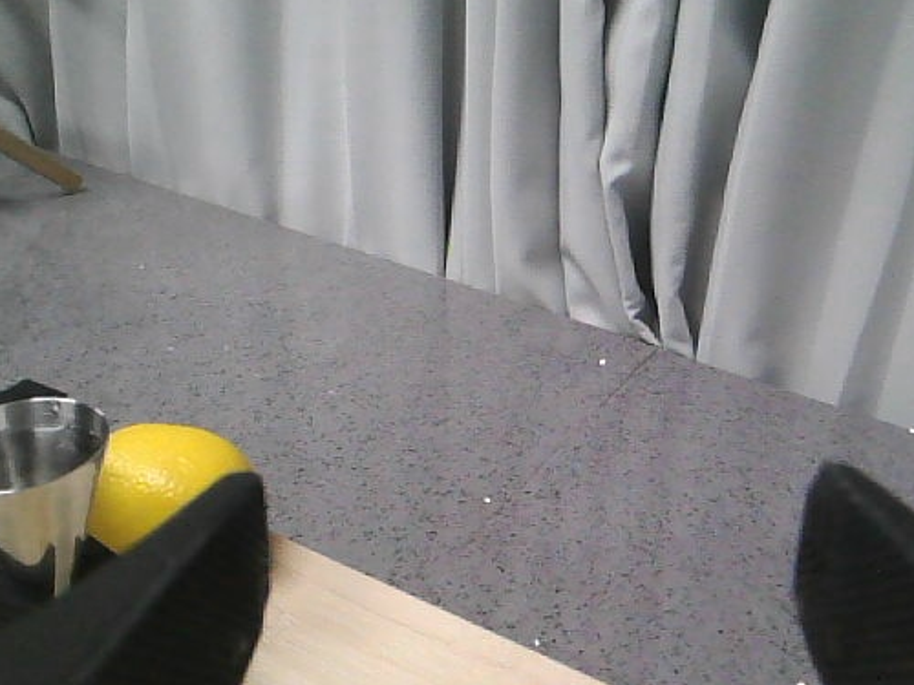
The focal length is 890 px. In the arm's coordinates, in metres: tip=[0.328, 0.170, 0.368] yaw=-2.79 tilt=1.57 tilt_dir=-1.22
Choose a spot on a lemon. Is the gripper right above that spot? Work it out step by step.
Lemon: pixel (158, 463)
Where the gripper would land: below the image
Error right in the image ≈ -0.157 m
Error up in the image ≈ 0.233 m
Image right, in the arm's axes = (cos(yaw), sin(yaw)) = (cos(-2.79), sin(-2.79)) = (-0.939, -0.344)
Image up, in the arm's axes = (-sin(yaw), cos(yaw)) = (0.344, -0.939)
Move = error right × image right + error up × image up = -0.157 × (-0.939, -0.344) + 0.233 × (0.344, -0.939) = (0.228, -0.165) m
Goal = tip + move = (0.328, 0.170) + (0.228, -0.165) = (0.556, 0.005) m
Distance to move = √(0.228² + (-0.165)²) = 0.281 m
Lined up (within 0.02 m)? 0.281 ≥ 0.02, so no
